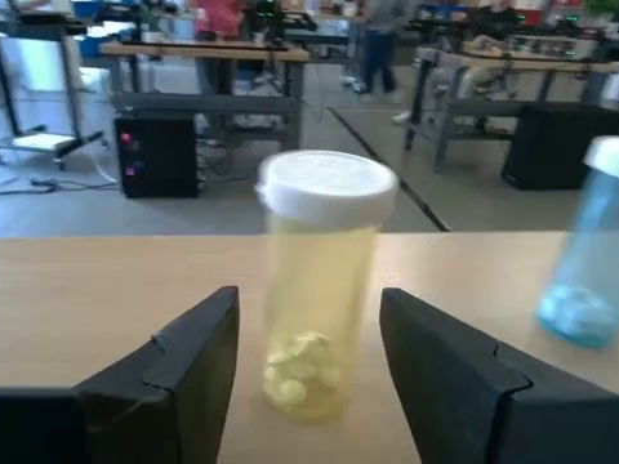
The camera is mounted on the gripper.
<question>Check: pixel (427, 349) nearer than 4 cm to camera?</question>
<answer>no</answer>
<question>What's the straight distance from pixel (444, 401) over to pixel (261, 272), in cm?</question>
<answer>Estimated: 9.5 cm.</answer>
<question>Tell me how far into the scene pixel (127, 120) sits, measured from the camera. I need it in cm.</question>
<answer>The camera is 234.6 cm from pixel (127, 120).</answer>
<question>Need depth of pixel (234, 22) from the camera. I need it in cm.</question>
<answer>That's 285.8 cm.</answer>
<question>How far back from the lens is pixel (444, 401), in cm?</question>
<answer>7.7 cm or so.</answer>
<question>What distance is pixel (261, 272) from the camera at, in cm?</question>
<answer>Looks like 16.1 cm.</answer>
